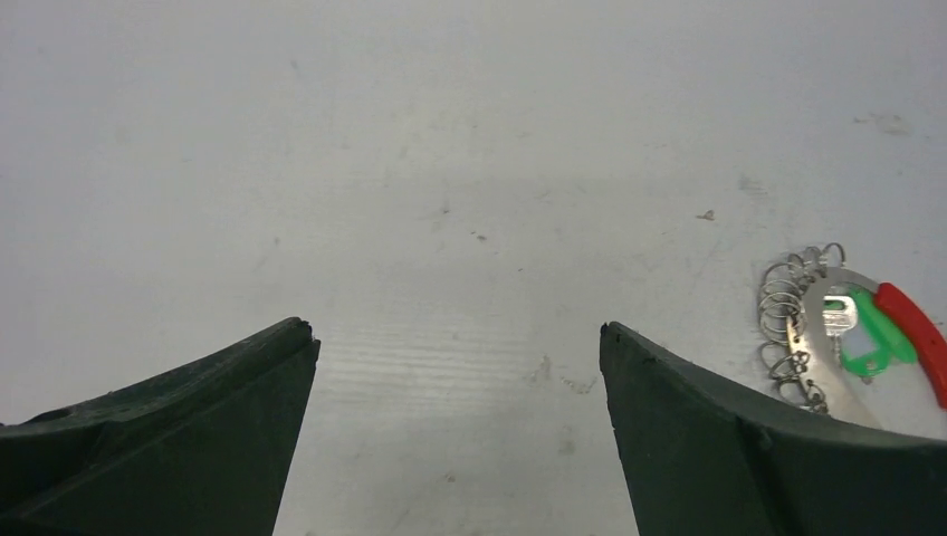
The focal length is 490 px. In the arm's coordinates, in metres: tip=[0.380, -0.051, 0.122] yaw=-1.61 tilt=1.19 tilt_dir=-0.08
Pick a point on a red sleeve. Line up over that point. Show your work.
Red sleeve: at (918, 335)
Where the gripper would land: (439, 369)
Gap right in the picture ≈ 0.275 m
Gap up in the picture ≈ 0.024 m
Picture right, in the arm's axes = (cos(yaw), sin(yaw)) = (cos(-1.61), sin(-1.61)) = (-0.039, -0.999)
Picture up, in the arm's axes = (-sin(yaw), cos(yaw)) = (0.999, -0.039)
Move = gap right × picture right + gap up × picture up = 0.275 × (-0.039, -0.999) + 0.024 × (0.999, -0.039) = (0.013, -0.276) m
Goal = tip + move = (0.380, -0.051) + (0.013, -0.276) = (0.393, -0.327) m
Length of the move = √(0.013² + (-0.276)²) = 0.276 m
Already lined up (within 0.02 m)? 0.276 ≥ 0.02, so no
